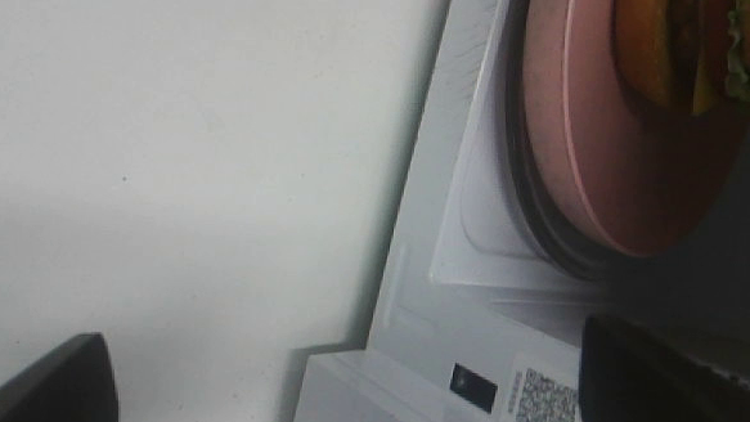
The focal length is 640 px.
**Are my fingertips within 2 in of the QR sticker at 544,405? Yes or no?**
no

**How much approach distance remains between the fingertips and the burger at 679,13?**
195 mm

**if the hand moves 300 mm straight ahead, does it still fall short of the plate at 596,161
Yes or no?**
no

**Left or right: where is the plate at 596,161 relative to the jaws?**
right

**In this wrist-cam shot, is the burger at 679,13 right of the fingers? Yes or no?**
yes

